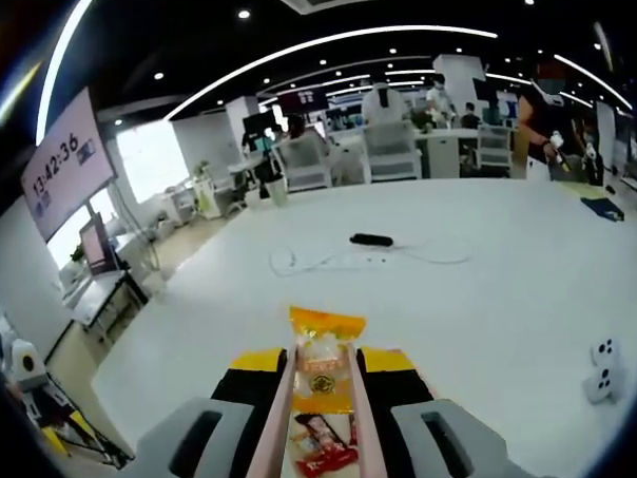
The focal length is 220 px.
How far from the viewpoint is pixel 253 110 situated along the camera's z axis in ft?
17.27

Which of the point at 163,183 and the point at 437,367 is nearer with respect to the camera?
the point at 437,367

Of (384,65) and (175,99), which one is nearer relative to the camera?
(175,99)

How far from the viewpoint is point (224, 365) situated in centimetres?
34.0

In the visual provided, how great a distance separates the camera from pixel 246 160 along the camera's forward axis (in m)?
3.89

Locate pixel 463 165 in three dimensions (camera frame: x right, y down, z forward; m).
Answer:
(1.855, -0.968, 2.324)

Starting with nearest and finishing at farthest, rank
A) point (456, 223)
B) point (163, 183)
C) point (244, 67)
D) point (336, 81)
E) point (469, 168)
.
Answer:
point (456, 223)
point (469, 168)
point (244, 67)
point (163, 183)
point (336, 81)

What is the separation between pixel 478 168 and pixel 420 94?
4.01 m

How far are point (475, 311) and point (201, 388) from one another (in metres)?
0.51

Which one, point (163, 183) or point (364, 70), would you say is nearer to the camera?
point (163, 183)

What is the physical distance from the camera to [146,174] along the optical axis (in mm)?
3648

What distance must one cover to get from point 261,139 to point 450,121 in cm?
334.0

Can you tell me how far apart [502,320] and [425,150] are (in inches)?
98.75

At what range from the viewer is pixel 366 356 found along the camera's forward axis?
0.301 feet

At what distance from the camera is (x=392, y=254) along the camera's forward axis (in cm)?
51.2

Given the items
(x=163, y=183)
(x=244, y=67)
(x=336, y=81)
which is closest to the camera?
(x=244, y=67)

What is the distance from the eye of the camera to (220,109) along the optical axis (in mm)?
5315

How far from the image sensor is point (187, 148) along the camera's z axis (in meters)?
4.53

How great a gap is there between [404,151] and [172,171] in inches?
193.36

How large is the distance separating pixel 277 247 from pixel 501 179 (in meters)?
1.03

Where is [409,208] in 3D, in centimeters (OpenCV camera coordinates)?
(30.5, -10.4, 70.1)

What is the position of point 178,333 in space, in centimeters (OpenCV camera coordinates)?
(-34.1, 22.7, 43.0)

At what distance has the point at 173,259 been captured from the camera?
281.3 centimetres
